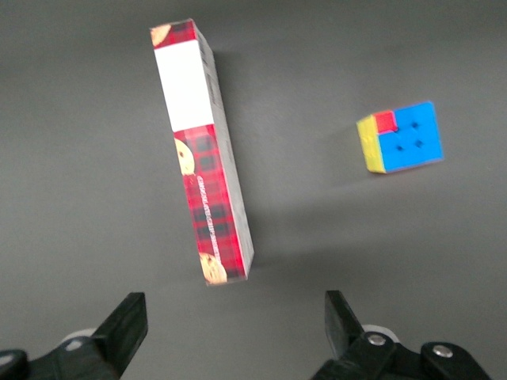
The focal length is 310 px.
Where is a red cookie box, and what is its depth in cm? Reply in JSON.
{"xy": [204, 153], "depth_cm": 27.7}
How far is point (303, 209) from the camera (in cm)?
35.8
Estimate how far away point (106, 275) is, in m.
0.383
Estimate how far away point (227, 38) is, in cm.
34.5
